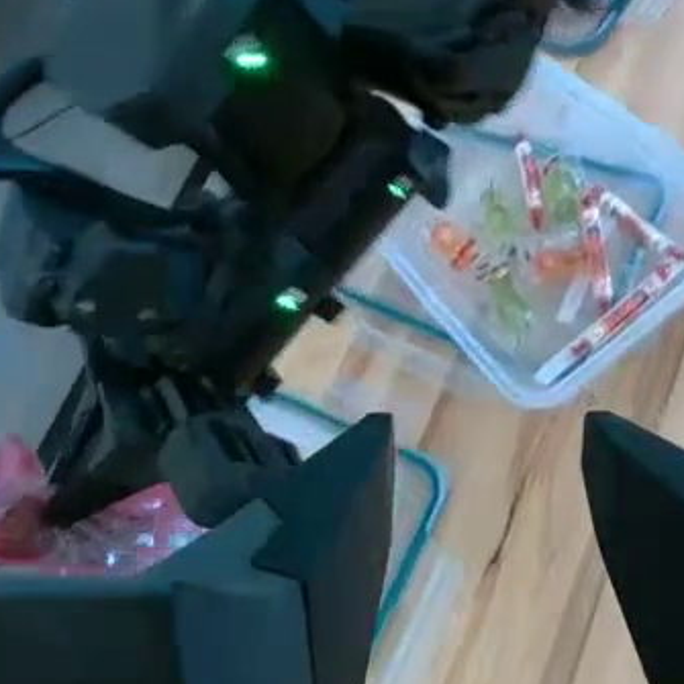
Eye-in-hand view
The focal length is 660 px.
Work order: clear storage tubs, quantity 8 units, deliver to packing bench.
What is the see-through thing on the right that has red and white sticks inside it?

It's a clear plastic container holding small wrapped items.

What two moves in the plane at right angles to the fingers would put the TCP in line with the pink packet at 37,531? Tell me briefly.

Roughly 0.181 metres to the left and 0.122 metres down.

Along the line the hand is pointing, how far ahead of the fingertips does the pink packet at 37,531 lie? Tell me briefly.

The pink packet at 37,531: 0.137 metres.

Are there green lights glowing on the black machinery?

Yes, there are.

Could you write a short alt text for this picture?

A black robot arm with green lights beside a clear plastic container of small wrapped items on a wooden table.

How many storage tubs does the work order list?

8 units

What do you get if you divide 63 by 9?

7

